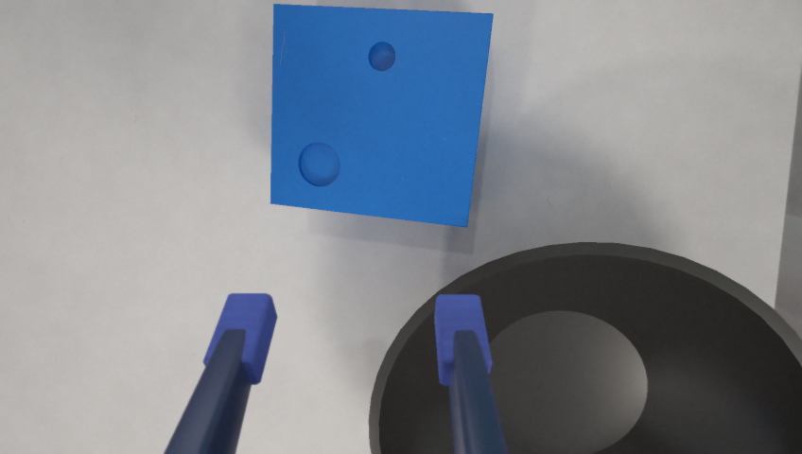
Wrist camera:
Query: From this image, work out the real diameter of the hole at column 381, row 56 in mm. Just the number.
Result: 11
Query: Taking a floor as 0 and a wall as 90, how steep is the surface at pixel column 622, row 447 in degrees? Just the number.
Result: 37
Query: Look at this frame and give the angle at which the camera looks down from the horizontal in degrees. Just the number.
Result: 74
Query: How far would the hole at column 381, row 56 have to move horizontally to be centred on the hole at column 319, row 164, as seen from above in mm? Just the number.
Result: 50
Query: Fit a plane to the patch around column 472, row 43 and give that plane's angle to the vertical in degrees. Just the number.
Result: 90
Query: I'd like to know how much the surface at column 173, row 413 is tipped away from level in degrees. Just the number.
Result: 0
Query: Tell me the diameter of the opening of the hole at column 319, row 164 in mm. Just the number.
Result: 19
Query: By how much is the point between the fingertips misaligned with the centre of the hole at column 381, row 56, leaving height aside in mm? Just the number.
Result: 74
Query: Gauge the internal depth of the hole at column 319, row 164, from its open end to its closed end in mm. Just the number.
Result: 3
